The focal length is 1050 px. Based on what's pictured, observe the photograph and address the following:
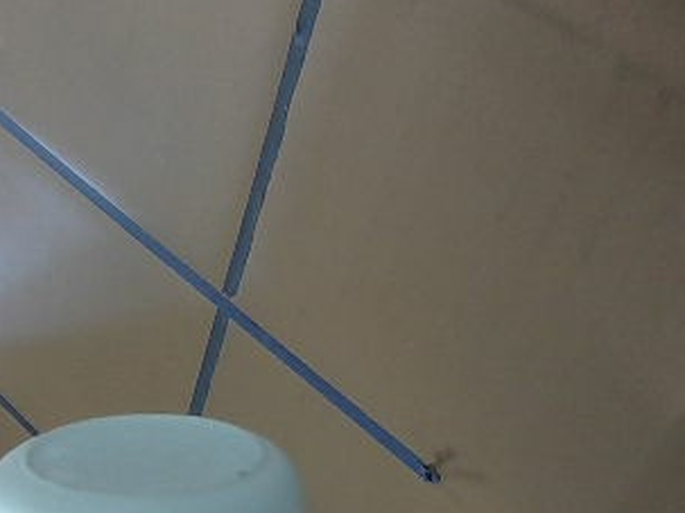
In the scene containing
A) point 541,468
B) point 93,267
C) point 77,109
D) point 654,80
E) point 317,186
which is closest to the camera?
point 654,80

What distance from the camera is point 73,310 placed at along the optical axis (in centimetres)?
70.2

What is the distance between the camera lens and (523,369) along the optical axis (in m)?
0.482

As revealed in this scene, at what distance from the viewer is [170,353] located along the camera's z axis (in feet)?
2.125

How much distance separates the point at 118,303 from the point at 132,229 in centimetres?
5.9

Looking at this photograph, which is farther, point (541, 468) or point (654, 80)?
point (541, 468)

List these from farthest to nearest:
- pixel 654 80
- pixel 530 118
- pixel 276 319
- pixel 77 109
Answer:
1. pixel 77 109
2. pixel 276 319
3. pixel 530 118
4. pixel 654 80

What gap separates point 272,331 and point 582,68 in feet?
0.775

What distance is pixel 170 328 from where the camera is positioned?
64.0 cm

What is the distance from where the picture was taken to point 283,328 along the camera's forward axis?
0.576 metres

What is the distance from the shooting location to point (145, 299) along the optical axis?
0.646 meters

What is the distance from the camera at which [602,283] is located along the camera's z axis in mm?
444

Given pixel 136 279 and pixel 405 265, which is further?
pixel 136 279

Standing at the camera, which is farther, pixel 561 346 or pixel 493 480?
pixel 493 480

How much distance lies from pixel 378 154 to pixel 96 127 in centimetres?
21.0

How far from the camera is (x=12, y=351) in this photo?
2.535 feet

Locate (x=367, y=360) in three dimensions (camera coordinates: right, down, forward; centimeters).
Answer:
(1.3, 5.4, 54.3)

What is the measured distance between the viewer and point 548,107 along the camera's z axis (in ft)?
1.429

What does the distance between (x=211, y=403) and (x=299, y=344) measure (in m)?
0.096

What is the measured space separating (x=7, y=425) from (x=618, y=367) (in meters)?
0.533

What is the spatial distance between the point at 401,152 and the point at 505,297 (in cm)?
8.1

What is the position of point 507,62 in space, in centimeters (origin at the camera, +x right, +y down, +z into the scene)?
(6.7, -7.9, 44.1)

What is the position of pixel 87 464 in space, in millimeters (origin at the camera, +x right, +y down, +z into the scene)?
(-46, 37, 185)
